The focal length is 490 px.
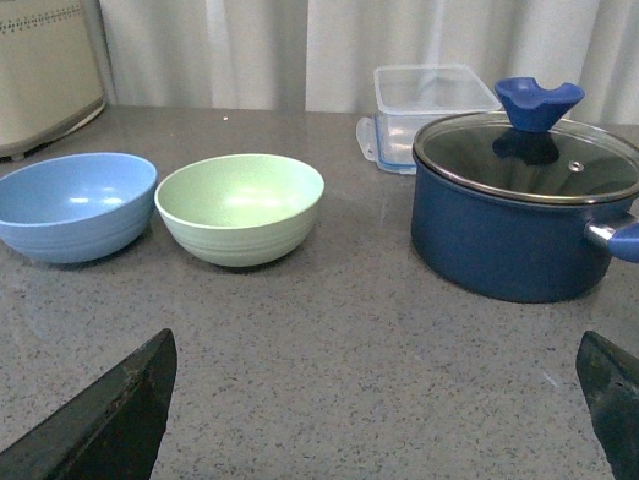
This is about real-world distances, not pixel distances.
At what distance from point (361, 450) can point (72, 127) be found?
0.615 metres

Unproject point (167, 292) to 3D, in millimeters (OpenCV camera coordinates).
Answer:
(-112, 38, 361)

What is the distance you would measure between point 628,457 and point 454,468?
0.169 meters

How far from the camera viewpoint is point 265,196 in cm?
44.6

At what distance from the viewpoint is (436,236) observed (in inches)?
14.15

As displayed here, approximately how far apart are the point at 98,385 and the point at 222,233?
256 millimetres

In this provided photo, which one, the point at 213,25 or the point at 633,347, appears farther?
the point at 213,25

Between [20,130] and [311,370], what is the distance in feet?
1.582

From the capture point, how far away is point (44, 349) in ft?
1.025

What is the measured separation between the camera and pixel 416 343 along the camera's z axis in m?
0.312

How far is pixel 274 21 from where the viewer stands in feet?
2.249

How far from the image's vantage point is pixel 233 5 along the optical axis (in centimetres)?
66.5

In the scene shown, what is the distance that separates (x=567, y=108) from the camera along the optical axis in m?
0.323

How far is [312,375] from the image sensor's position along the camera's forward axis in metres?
0.289

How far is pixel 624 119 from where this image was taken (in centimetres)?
70.1

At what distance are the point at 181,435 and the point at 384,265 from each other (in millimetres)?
199

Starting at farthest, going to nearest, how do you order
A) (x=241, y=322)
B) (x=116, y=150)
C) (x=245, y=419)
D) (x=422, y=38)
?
(x=422, y=38) > (x=116, y=150) > (x=241, y=322) > (x=245, y=419)

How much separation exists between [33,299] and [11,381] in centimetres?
8.3

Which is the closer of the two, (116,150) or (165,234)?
(165,234)

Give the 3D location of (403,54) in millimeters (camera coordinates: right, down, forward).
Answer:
(120, -264, 688)

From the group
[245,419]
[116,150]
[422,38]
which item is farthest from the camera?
[422,38]

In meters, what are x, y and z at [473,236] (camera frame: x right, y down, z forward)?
(0.105, -0.002, 0.330)

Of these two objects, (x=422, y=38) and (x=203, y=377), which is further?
(x=422, y=38)
